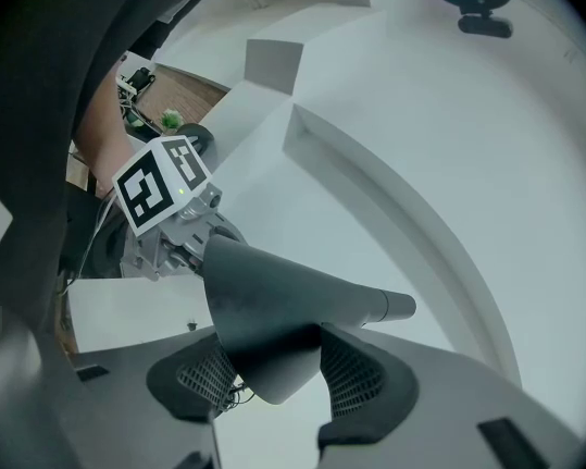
How far is point x=183, y=103 from me, looking through this camera in inches? Reply in plain English.
=> About 47.2in.
In this picture, how far from the camera is point x=382, y=359 in inches? Reply in plain English.
=> Estimated at 2.1in.
closer one? point x=300, y=121 / point x=421, y=296
Reply in plain English.
=> The closer one is point x=421, y=296.
Point x=396, y=177 and point x=309, y=227: which one is nearer to the camera? Reply in plain English.
=> Point x=396, y=177 is closer to the camera.
Guess how far point x=240, y=147 is from the lens. Measure in inches. Reply in plain English.
=> 22.7in.
Distance from point x=309, y=227 to point x=183, y=103 in inches? Reply in plain English.
=> 70.7in
